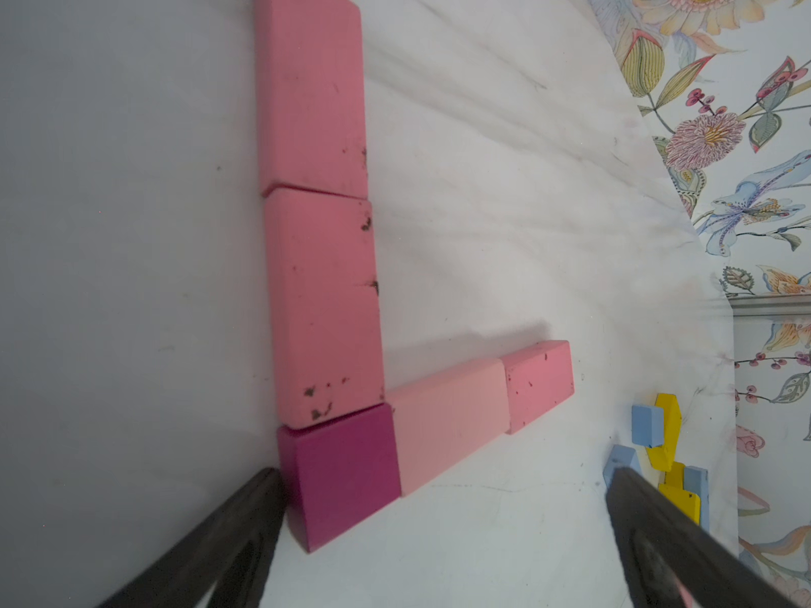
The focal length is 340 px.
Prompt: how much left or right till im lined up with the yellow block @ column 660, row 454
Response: Right: 18cm

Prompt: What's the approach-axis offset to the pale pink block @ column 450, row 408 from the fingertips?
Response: 3cm

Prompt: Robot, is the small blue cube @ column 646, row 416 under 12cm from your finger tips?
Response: No

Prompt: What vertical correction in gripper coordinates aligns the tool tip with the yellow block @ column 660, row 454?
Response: Down: 16cm

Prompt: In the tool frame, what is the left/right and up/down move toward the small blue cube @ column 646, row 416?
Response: Right: 16cm; down: 12cm

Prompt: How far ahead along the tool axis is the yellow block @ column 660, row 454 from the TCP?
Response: 14cm

